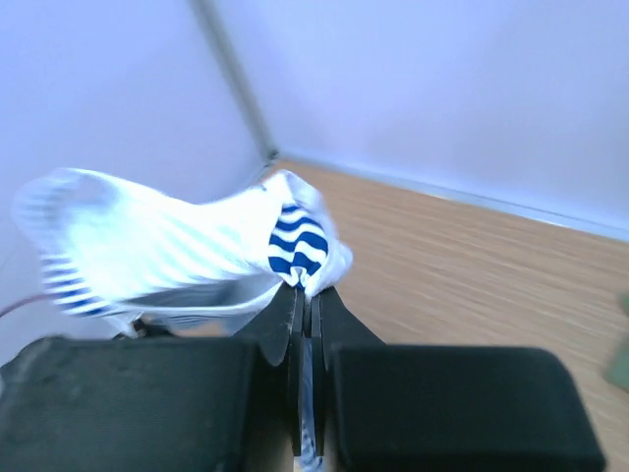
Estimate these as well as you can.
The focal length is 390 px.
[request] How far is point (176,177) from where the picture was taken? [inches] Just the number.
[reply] 33.2
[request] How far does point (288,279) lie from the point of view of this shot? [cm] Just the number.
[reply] 13.1
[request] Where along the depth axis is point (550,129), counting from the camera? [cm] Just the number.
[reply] 56.4
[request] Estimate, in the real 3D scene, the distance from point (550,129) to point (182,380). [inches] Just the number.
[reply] 26.1
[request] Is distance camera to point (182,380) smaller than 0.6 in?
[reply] No.
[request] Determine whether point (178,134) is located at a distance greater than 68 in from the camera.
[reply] No.
